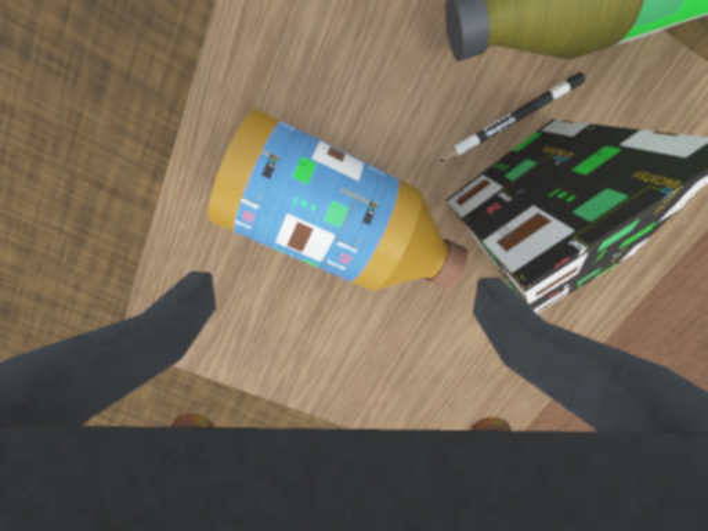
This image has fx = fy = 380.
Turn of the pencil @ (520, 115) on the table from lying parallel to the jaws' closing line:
33°
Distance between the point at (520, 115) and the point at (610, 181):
10.0 centimeters
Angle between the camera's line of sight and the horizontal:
66°
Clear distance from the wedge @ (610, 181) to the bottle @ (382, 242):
0.9 centimeters
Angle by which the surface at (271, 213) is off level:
8°
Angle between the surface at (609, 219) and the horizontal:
90°
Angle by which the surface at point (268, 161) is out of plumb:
58°
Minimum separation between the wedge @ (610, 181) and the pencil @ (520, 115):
1.1 centimeters
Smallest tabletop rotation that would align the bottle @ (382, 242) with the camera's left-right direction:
26°
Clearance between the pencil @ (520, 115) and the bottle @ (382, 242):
2.9 centimeters
